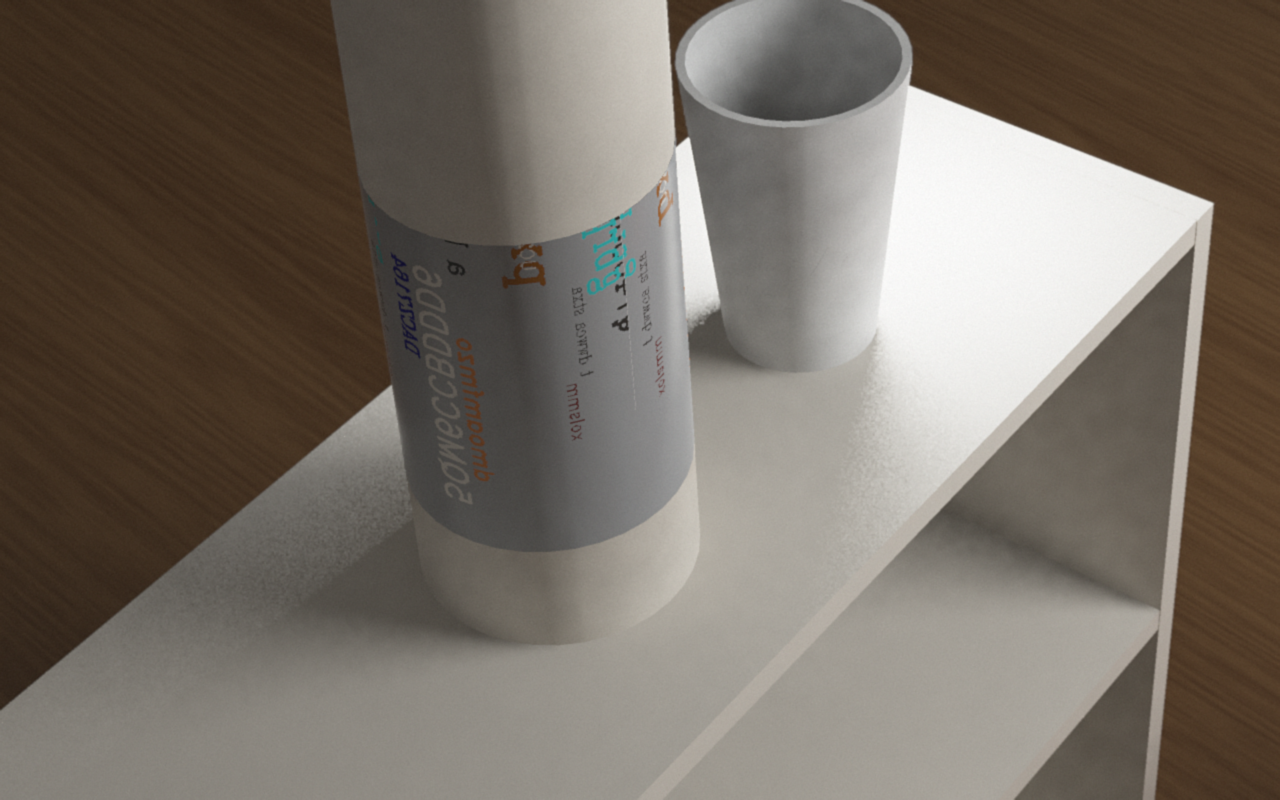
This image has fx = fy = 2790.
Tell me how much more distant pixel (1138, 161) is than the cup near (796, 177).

~80 centimeters

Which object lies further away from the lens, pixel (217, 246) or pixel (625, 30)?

pixel (217, 246)

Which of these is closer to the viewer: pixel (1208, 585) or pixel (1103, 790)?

pixel (1103, 790)

